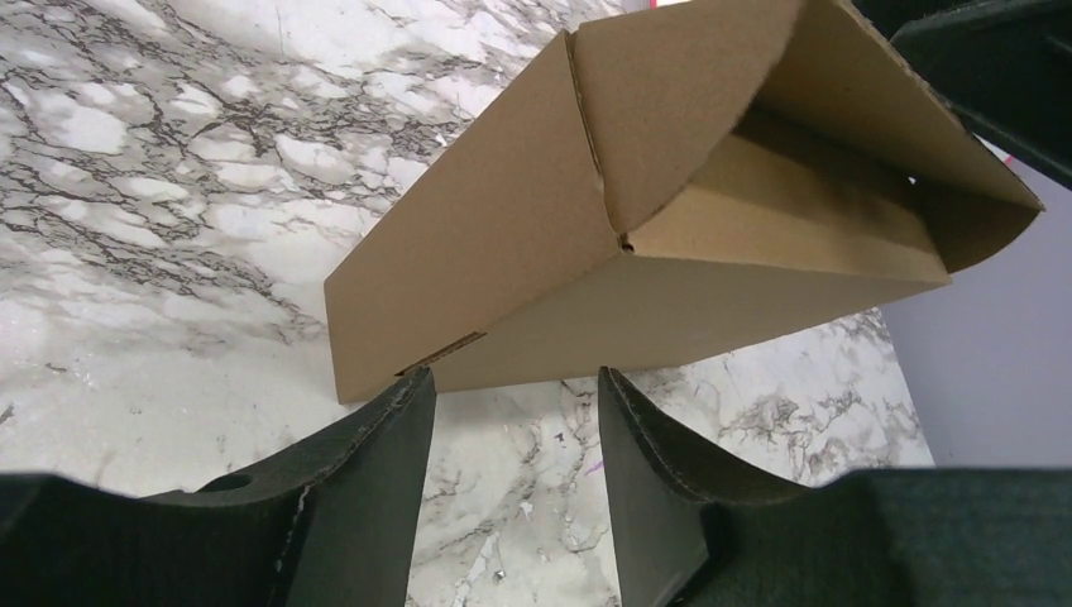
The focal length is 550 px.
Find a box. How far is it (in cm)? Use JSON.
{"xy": [716, 182], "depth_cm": 15.7}
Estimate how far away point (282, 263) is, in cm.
25.4
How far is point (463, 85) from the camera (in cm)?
36.8
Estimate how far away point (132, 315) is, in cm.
21.1
